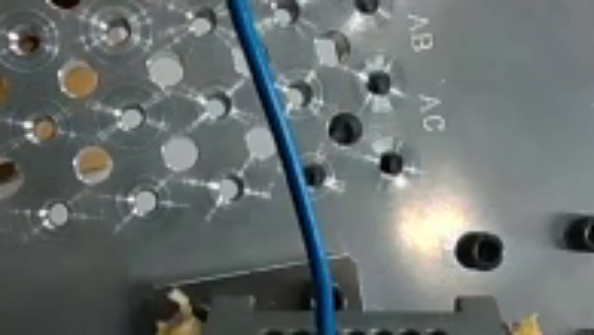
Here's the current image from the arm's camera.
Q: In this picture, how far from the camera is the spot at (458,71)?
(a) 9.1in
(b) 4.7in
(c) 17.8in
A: (a) 9.1in
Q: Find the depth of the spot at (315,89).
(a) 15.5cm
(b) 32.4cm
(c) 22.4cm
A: (c) 22.4cm
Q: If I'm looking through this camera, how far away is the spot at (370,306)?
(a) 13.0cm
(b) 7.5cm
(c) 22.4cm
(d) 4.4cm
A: (c) 22.4cm
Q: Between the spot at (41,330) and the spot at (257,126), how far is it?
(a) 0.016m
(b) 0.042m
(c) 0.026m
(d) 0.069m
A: (d) 0.069m
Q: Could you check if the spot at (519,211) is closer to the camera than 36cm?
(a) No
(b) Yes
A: (b) Yes
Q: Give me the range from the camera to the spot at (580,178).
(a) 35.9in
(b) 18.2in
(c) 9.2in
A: (c) 9.2in
